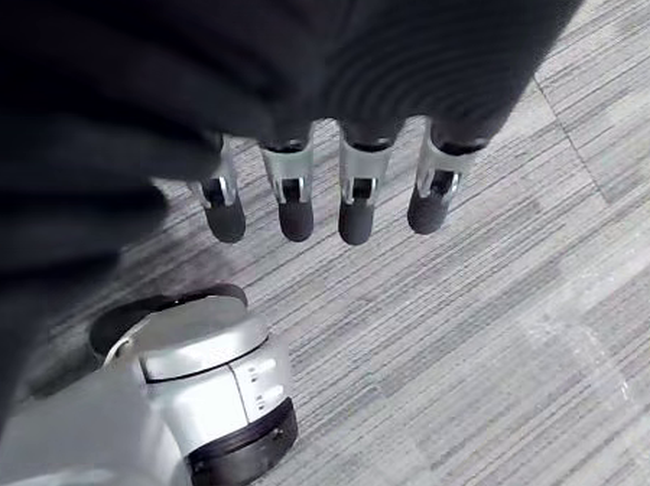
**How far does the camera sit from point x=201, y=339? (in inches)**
10.9

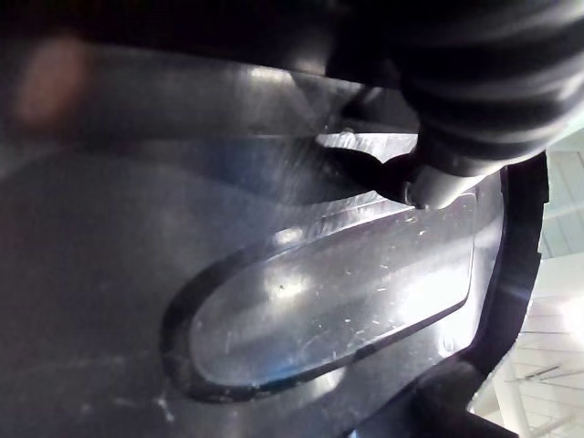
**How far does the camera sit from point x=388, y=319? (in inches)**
6.1

